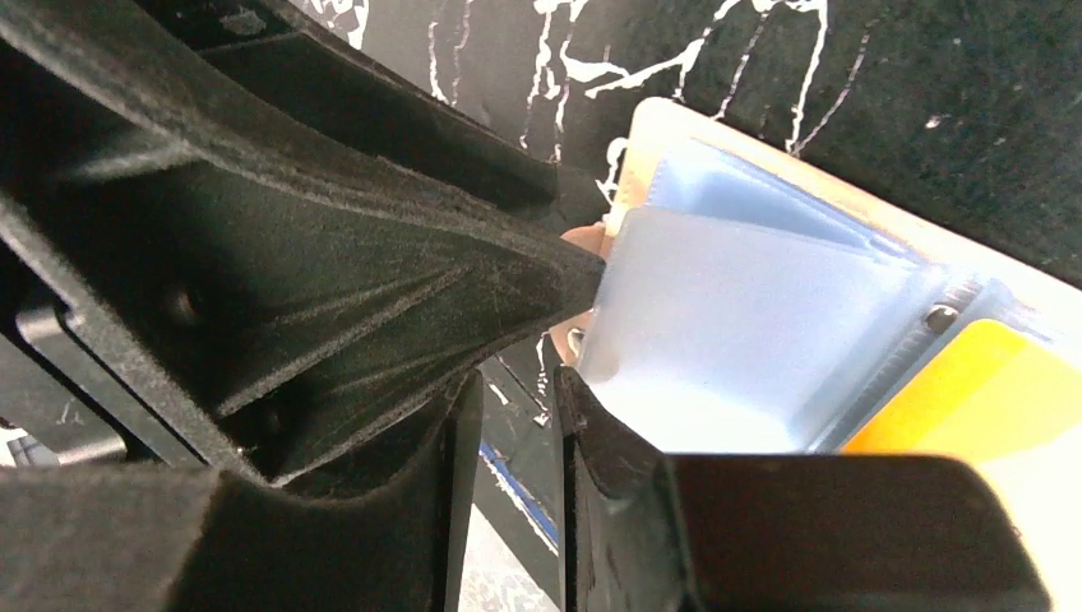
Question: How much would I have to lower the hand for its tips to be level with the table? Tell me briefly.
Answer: I'd estimate 0.046 m.

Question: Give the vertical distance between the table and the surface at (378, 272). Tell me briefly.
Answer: It's 0.082 m up.

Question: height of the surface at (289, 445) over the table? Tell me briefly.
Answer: It's 0.104 m up.

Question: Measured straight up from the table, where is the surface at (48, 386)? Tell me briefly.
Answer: It's 0.130 m up.

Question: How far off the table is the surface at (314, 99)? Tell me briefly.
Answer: It's 0.070 m up.

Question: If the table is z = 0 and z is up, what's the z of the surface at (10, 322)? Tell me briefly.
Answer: Its height is 0.129 m.

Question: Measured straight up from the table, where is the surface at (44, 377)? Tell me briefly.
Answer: It's 0.129 m up.

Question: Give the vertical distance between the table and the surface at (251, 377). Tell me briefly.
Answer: Its height is 0.107 m.

